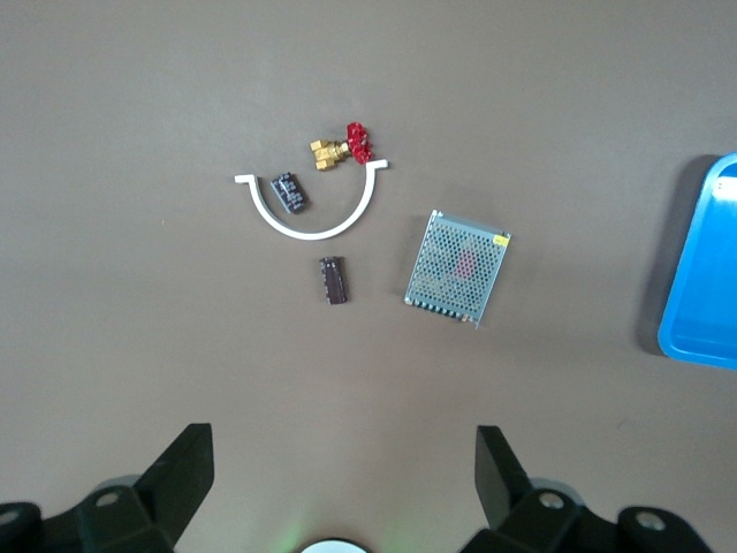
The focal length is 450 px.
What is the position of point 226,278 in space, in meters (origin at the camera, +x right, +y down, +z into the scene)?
(-0.206, -0.004, 0.628)

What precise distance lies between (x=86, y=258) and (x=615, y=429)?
795mm

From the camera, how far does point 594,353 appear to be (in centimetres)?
61.1

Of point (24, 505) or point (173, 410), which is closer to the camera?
point (24, 505)

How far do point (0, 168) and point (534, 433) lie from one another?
843mm

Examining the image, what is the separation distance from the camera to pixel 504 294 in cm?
60.4

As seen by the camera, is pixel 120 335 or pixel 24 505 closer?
pixel 24 505

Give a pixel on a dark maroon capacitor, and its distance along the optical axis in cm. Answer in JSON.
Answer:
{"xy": [333, 281], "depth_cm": 59.7}

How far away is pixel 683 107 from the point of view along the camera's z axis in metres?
0.542

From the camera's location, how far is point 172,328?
2.131 ft

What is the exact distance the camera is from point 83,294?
0.648m

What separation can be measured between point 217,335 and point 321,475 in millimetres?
265

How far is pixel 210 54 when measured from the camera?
56.9 centimetres

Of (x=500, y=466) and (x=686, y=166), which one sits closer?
(x=500, y=466)

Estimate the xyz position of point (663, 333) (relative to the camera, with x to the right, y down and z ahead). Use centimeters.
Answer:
(37.4, 6.7, 56.8)

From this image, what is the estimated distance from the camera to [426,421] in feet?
2.131

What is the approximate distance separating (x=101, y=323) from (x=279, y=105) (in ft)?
1.347

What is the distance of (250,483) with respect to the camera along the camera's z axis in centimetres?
69.2
